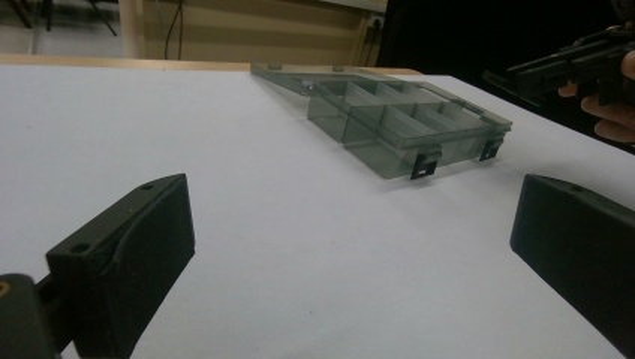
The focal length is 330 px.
Question: Identify the one closer to the camera: point <175, 17> or point <235, 268>. Reply in plain English.
Answer: Looks like point <235, 268>.

Question: Give me the range from the camera to point <497, 258>. Reply in plain English.
Answer: About 22.5 cm.

Question: is point <235, 118> further away than 64 cm from cam
Answer: No

Question: Compute the depth of point <279, 264> in camera coordinates. Reply in plain English.
Answer: It's roughly 17.9 cm from the lens.

Question: Which is farther away in this picture, point <538, 293> or point <396, 172>? Reply in plain English.
Answer: That would be point <396, 172>.

